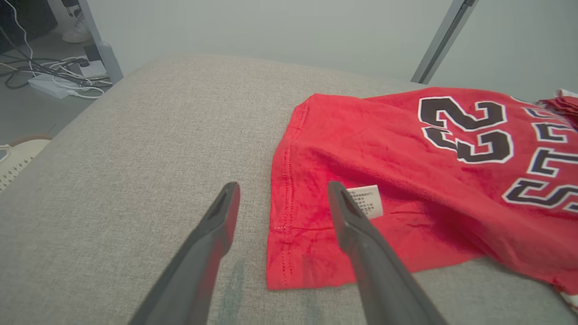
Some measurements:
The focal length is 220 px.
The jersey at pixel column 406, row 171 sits 17.3 centimeters from the camera.
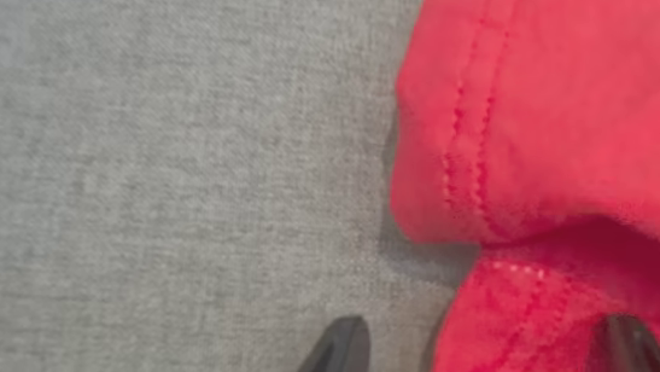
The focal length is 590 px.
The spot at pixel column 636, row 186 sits 8.0 centimeters from the camera.
